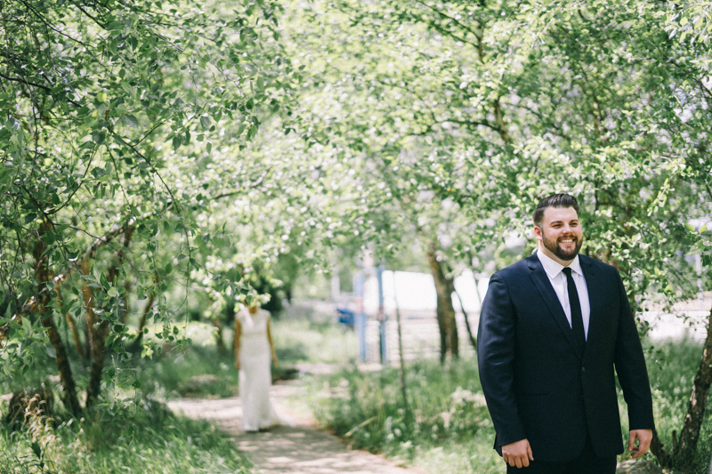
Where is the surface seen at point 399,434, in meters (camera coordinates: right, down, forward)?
(0.50, 2.29, 6.71)

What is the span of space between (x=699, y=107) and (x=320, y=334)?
2137 cm

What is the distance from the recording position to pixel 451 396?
25.4ft

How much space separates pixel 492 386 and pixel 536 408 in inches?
10.2

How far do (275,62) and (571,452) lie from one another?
3.90m

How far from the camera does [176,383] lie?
12.1 m

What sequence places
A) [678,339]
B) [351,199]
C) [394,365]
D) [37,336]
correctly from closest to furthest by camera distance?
[37,336], [351,199], [678,339], [394,365]

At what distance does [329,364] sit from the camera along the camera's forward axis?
1819 centimetres

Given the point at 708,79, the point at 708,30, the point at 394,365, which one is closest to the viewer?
the point at 708,30

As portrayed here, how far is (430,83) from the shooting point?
5816 millimetres

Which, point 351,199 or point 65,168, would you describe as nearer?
point 65,168

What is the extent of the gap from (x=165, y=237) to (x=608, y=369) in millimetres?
6011

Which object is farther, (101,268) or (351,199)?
(101,268)

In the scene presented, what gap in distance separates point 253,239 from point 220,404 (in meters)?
3.74

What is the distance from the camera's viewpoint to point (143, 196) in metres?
3.99

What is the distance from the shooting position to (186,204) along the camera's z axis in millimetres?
3988

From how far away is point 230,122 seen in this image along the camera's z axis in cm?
429

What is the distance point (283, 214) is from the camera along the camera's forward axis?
654 centimetres

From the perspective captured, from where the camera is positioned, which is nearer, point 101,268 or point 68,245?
point 68,245

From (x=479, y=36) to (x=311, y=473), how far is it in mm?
4711

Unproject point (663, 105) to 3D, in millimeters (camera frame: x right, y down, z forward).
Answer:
(2095, -897, 3939)

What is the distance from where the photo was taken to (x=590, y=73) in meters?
5.05

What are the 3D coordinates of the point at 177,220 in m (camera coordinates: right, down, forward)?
(-1.07, -0.10, 3.47)
